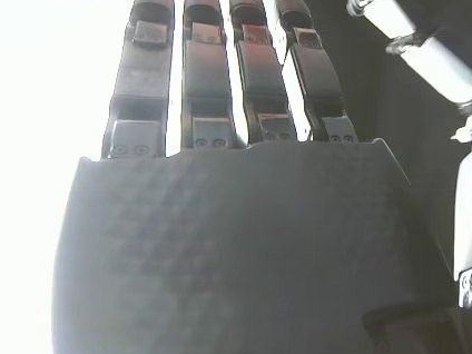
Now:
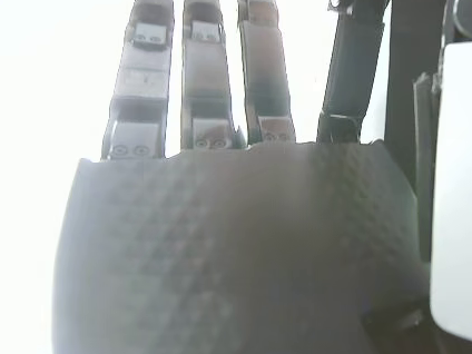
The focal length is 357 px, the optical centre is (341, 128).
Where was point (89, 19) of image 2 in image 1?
[2, 21]
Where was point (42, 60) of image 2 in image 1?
out of view
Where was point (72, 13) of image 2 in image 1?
out of view
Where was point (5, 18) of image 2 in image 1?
out of view
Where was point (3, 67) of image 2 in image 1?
out of view
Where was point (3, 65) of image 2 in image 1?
out of view
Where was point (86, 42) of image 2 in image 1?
out of view
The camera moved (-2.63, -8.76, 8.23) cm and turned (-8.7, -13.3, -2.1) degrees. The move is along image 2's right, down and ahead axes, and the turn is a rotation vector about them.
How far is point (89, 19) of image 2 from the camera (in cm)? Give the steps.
Same point in image 1: (2, 21)
Lens distortion: too large to triangulate
Depth by eye ≈ 36.7 cm
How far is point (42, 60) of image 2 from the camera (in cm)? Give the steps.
Same point in image 1: out of view, so can't triangulate
Depth by eye ≈ 35.0 cm
